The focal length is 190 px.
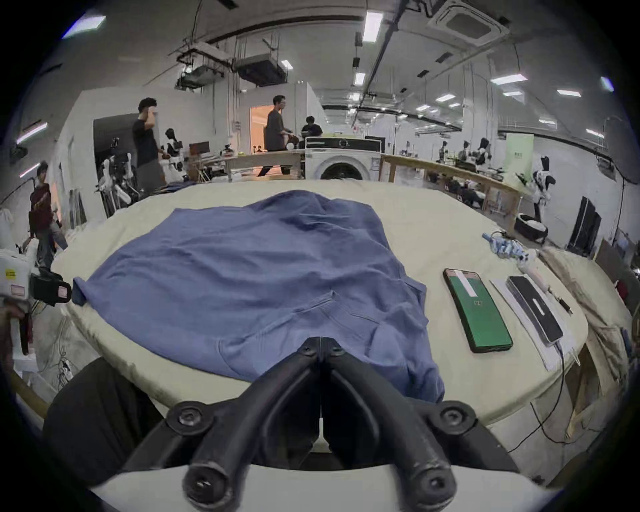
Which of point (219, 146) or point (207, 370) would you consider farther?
point (219, 146)

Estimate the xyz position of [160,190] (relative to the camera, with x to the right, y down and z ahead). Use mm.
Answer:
(-1065, -438, 924)

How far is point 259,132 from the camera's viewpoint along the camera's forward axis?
217.17 inches

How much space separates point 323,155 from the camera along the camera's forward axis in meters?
1.322

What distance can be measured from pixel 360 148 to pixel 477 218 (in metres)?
1.005

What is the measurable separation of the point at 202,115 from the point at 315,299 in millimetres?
6780

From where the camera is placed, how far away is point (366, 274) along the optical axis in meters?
0.239

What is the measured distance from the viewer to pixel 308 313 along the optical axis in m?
0.202

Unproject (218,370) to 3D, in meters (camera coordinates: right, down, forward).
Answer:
(-0.095, 0.108, 0.140)

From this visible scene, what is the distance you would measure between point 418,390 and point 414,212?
555 mm

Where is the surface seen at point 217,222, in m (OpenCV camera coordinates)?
(-0.265, -0.086, 0.439)

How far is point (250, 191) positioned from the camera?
78.4 cm

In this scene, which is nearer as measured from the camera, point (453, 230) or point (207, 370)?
point (207, 370)

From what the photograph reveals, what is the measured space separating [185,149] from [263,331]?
19.846 ft

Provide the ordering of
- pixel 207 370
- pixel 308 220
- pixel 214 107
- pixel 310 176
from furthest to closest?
pixel 214 107 > pixel 310 176 > pixel 308 220 > pixel 207 370

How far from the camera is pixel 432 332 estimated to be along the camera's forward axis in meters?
0.186

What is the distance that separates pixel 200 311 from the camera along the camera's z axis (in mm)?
199

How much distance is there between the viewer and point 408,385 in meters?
0.123

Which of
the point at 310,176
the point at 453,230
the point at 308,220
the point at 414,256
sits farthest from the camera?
the point at 310,176

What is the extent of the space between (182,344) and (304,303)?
0.492ft

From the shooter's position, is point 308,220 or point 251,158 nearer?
point 308,220

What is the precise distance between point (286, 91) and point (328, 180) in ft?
19.916

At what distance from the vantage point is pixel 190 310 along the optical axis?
199mm
